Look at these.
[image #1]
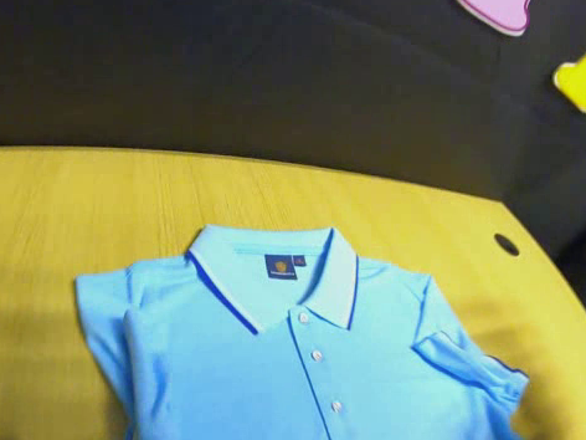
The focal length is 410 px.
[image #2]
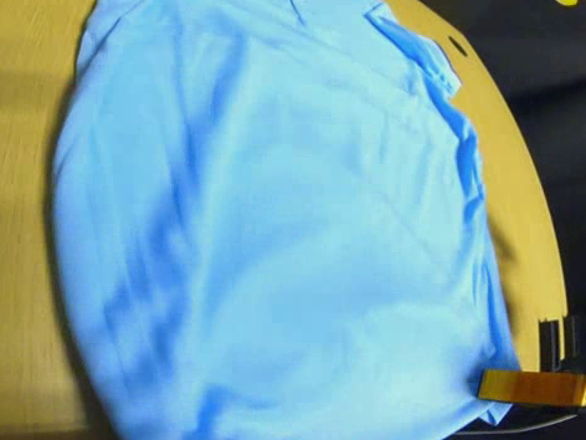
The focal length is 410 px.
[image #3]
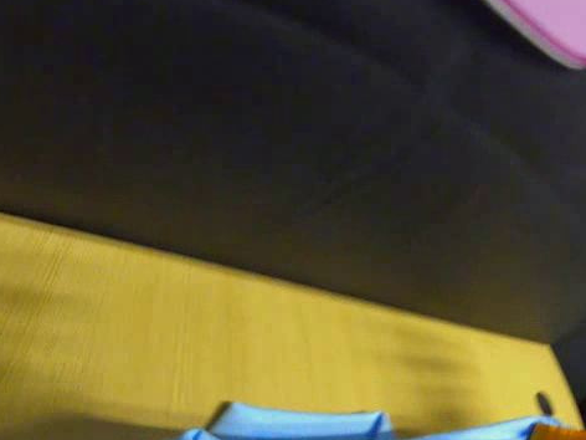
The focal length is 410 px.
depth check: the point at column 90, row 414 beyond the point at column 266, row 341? No.
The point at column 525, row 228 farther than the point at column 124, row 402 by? Just about 7.7 cm.
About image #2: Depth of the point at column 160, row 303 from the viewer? About 13.6 cm.
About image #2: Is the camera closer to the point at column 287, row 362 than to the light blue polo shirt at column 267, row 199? Yes.
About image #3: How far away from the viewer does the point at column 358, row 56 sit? 18.6 cm from the camera.
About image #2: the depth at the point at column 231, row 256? Depth: 16.4 cm.
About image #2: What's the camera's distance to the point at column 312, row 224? Roughly 20.0 cm from the viewpoint.
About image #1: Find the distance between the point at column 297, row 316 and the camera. Estimated at 32.6 cm.
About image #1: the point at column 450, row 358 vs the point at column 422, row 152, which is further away It's the point at column 422, row 152.
